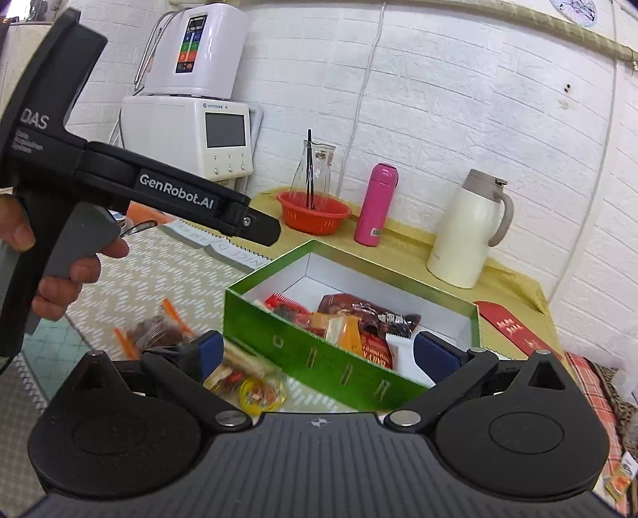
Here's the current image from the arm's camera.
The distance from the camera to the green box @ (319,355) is 26.9 cm.
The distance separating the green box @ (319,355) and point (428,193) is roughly 57.6 cm.
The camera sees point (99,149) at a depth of 9.1 cm.
